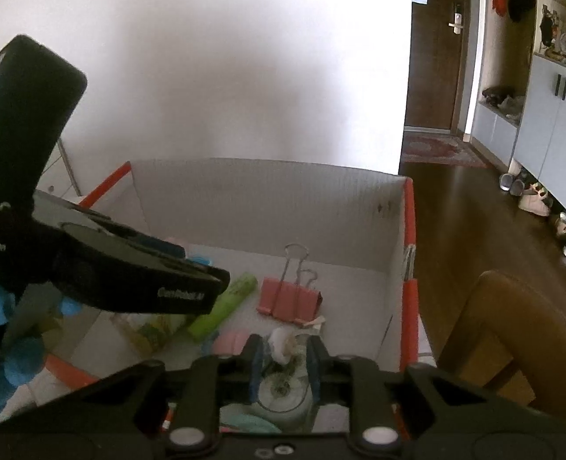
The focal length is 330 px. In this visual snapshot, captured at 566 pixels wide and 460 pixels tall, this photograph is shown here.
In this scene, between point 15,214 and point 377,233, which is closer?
point 15,214

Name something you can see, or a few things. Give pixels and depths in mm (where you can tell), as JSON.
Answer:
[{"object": "box", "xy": [283, 212], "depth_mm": 295}, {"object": "green tube", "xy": [224, 307]}]

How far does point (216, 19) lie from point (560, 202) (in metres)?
1.907

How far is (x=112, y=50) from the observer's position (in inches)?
33.21

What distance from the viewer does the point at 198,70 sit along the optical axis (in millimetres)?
921

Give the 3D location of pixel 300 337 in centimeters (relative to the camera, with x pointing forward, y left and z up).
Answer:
(23.3, -1.3, -7.9)

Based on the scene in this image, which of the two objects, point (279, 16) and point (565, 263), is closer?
point (279, 16)

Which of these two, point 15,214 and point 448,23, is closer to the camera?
point 15,214

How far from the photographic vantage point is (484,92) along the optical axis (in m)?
2.066

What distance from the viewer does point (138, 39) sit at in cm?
83.4

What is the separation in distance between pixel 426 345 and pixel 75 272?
249 millimetres

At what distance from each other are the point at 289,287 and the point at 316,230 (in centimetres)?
6.1

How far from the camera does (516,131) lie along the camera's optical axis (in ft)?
5.636

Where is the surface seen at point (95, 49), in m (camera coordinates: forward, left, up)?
(0.831, 0.609, 0.614)

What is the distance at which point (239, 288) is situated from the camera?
0.282 metres

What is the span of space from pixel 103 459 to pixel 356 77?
107.3 cm

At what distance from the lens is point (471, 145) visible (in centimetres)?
231.5

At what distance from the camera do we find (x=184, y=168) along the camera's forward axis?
0.966 feet
